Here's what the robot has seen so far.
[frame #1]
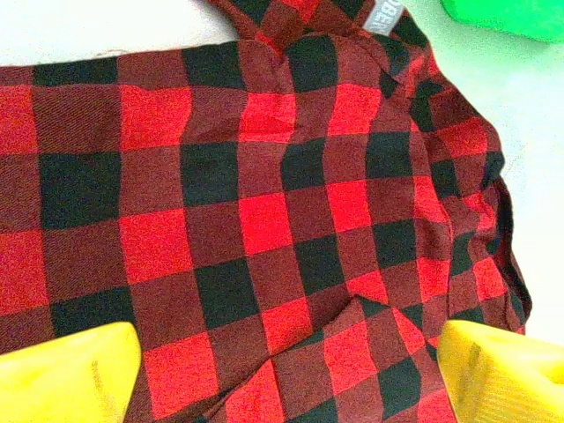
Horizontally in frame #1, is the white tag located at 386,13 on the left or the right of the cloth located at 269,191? right
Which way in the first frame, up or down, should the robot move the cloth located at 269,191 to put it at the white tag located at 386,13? up
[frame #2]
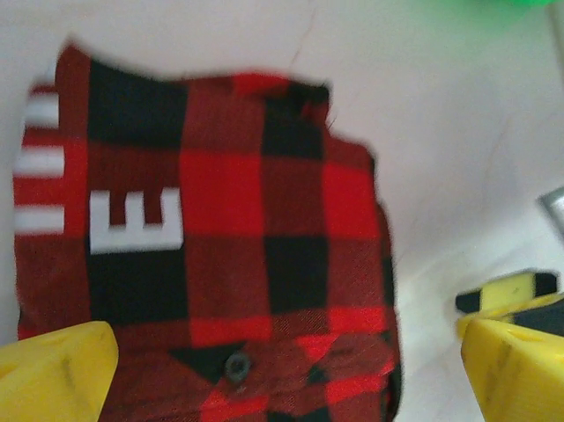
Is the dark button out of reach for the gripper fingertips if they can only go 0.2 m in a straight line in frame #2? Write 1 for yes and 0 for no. 0
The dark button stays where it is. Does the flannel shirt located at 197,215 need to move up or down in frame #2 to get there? down
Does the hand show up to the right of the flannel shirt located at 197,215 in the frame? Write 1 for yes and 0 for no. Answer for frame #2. 1
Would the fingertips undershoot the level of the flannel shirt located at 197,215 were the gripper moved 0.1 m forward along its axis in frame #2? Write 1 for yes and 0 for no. 0
